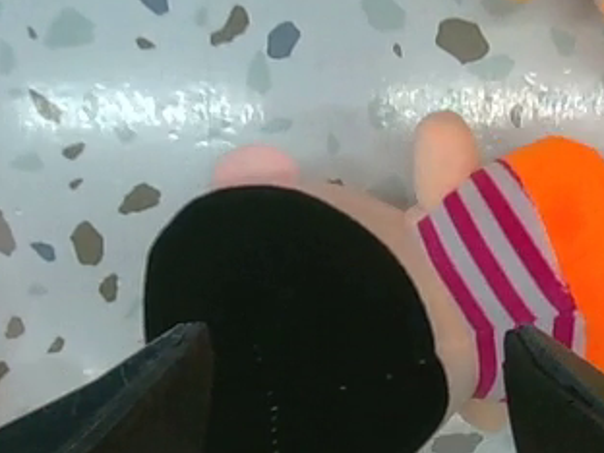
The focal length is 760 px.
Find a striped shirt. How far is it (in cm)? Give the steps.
Position in the image: (486, 241)
Endpoints: (453, 299), (554, 257)
Size in pixels = √((554 − 453)² + (299 − 257)²) = 109 px
Actual size ≈ 3.3 cm
Depth = focal length × actual size ÷ size in pixels = 760 × 3.3 ÷ 109 = 23.0 cm
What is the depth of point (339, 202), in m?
0.241
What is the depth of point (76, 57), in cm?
31.8
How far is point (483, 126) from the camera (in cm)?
29.8
